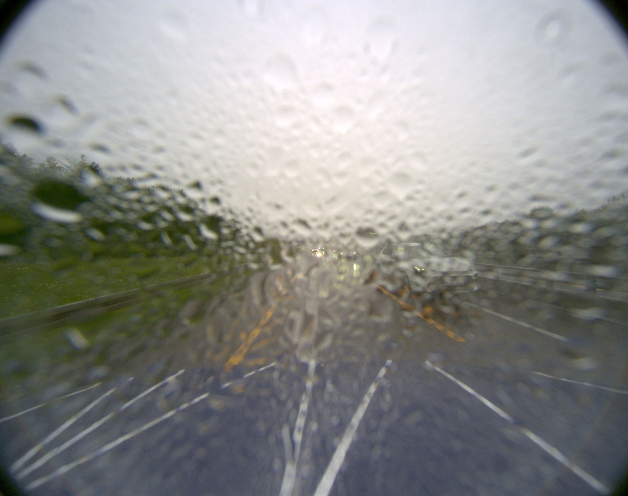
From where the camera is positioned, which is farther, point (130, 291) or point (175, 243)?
point (175, 243)

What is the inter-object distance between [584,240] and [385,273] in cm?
4234

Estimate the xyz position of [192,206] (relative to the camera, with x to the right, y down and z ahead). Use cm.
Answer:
(-2218, -787, 3996)

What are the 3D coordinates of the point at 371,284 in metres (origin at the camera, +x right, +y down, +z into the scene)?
(2.42, 1.45, 9.47)

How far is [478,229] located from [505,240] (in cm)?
918

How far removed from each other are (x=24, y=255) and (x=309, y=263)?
1028 inches

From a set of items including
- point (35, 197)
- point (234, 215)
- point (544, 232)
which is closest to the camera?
point (35, 197)

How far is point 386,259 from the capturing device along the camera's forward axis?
7961 mm

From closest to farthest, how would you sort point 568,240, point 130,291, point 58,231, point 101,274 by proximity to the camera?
point 130,291 < point 101,274 < point 58,231 < point 568,240

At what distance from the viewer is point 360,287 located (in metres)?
8.72

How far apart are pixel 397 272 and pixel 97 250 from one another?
33365mm

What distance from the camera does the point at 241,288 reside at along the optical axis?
9215 mm

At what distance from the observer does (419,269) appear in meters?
6.55

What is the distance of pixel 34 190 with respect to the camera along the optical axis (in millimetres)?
23701

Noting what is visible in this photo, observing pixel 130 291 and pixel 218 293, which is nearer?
pixel 218 293

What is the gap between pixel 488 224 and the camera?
5259 centimetres

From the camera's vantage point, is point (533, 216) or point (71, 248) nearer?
point (71, 248)

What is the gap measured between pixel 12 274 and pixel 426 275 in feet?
62.8

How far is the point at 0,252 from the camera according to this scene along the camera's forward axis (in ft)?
62.1

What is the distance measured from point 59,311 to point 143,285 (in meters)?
3.98

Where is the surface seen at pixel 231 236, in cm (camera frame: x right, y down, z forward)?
(-1959, -335, 5139)

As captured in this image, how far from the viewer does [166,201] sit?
3679 centimetres

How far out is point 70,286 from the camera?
28.7 feet
